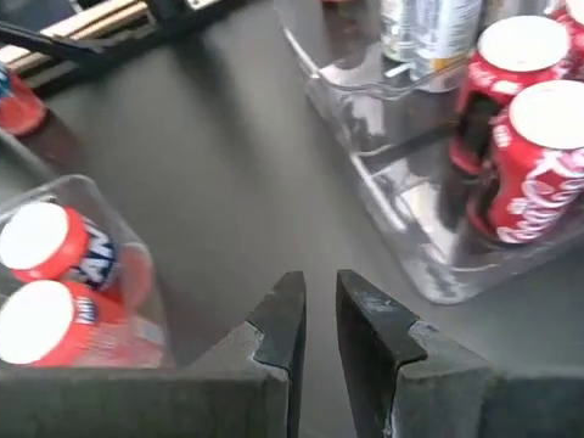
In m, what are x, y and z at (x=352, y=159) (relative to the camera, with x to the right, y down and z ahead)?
(0.063, -0.062, 0.415)

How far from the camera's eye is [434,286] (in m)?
0.33

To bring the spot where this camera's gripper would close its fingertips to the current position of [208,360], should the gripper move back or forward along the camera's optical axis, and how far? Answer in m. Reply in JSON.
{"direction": "back", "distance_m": 0.048}

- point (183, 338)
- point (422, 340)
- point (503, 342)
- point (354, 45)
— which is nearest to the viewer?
point (422, 340)

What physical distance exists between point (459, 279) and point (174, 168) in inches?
12.82

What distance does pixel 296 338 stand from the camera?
7.0 cm

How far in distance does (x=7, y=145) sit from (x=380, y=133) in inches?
20.39

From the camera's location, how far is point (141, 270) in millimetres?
362

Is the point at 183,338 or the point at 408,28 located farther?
the point at 408,28

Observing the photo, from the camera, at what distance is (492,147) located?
10.85 inches

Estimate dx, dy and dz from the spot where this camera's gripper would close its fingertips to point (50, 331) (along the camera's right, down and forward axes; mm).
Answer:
(-158, 51, 130)

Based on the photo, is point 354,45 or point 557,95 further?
point 354,45

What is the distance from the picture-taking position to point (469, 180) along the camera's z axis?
37.5 cm

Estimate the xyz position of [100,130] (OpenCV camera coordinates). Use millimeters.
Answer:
(-258, -119, 523)

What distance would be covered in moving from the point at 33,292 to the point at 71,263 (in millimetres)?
34

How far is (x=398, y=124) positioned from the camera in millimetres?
424

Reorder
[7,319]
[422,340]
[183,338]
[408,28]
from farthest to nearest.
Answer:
[408,28], [183,338], [7,319], [422,340]

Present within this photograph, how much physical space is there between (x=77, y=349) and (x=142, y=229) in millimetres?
197

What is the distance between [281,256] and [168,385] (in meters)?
0.34

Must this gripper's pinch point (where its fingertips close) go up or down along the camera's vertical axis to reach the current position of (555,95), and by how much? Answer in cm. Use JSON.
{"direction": "up", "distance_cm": 9.7}

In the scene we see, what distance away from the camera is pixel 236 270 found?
37.8 centimetres

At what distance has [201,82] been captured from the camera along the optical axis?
53.0cm

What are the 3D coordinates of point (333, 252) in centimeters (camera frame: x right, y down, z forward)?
(3.9, 3.1, 36.8)

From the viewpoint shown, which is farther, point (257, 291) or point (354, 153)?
point (354, 153)

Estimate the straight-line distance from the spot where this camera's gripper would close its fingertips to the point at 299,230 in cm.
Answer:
27.7

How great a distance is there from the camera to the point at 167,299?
14.88 inches

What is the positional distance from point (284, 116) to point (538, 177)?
0.29 m
